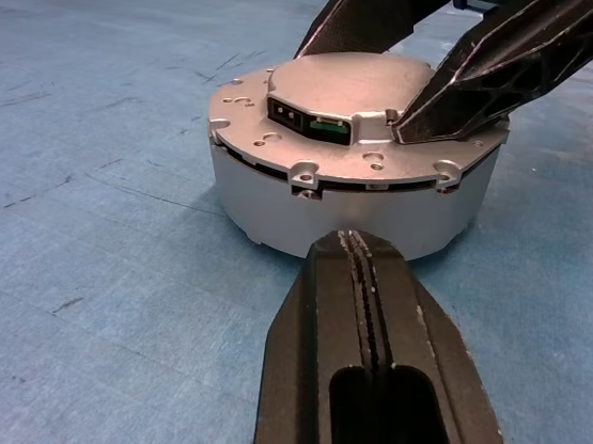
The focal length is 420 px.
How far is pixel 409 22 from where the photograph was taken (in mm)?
159

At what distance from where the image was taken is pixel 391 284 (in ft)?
0.23

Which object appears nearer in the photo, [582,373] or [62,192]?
[582,373]

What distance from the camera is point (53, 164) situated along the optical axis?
0.16 metres

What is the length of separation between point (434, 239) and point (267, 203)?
46 mm

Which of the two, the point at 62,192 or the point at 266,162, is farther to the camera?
the point at 62,192

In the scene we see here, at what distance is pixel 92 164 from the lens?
0.16 metres

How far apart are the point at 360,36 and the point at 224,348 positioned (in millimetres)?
118

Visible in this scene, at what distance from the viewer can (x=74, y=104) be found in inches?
8.00

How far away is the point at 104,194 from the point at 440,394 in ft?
0.41

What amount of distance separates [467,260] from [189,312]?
0.08 metres

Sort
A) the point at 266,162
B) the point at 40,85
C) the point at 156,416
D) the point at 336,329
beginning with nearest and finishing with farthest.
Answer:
the point at 336,329
the point at 156,416
the point at 266,162
the point at 40,85

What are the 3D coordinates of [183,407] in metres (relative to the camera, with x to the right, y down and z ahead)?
(-0.023, 0.037, 0.086)

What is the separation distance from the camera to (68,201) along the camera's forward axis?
140 mm

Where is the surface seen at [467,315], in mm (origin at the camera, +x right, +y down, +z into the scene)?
(45, 25, 109)

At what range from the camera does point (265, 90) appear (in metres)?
0.14

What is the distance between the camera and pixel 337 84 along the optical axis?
0.12 meters

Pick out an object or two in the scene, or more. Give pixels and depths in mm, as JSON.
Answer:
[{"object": "motor housing", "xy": [333, 205], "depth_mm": 103}]
